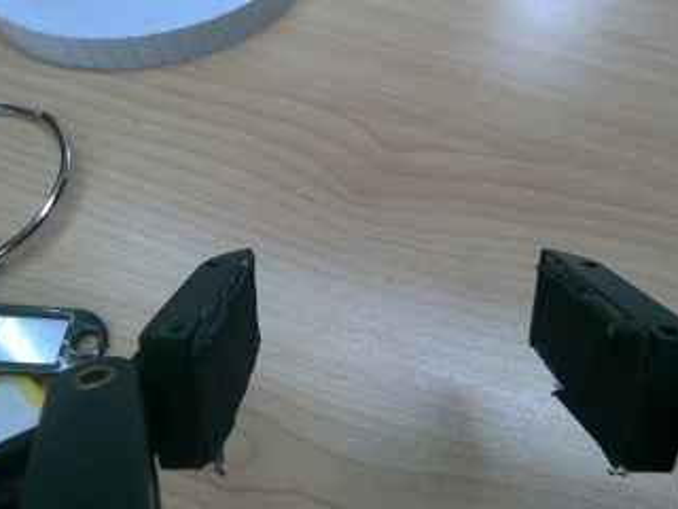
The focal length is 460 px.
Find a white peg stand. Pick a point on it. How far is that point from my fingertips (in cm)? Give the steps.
Where the fingertips would meet: at (391, 289), depth ≈ 11.2 cm
White peg stand: at (90, 34), depth ≈ 19.6 cm
Forward = object depth − fingertip depth = 19.6 − 11.2 = 8.4 cm
Right of the fingertips ≈ -12.2 cm
Down from the fingertips ≈ -10.3 cm
Straight-line distance = √(forward² + right² + down²) = √(8.4² + (-12.2)² + (-10.3)²) = 18.0 cm
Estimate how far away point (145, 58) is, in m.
0.20
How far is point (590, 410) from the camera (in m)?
0.08
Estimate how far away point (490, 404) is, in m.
0.13
